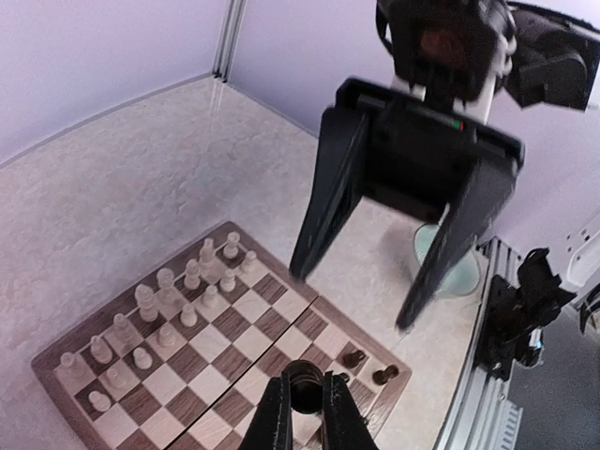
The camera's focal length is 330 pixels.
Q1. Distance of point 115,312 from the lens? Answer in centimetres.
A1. about 28.6 centimetres

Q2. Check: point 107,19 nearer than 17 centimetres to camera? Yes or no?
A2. no

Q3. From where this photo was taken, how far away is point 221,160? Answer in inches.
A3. about 20.1 inches

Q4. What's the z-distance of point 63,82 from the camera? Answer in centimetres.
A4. about 41.6 centimetres

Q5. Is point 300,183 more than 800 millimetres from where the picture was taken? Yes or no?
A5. no

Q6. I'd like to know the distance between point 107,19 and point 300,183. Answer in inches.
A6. about 17.3 inches

